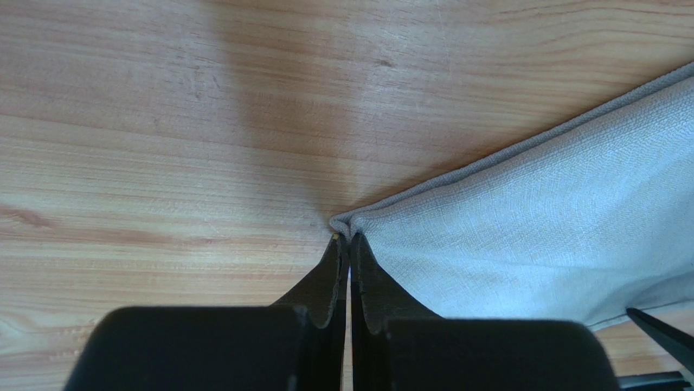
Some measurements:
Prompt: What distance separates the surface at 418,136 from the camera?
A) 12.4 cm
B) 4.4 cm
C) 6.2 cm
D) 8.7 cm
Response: A

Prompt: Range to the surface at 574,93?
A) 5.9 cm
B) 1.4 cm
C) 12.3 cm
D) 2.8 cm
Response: C

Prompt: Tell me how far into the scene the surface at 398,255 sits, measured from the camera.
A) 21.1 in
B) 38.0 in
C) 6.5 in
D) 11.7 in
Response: C

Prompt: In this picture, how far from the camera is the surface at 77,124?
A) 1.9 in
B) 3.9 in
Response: B

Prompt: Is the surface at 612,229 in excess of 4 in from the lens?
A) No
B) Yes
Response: B

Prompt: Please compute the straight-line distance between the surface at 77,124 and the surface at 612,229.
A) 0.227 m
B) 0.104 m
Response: A

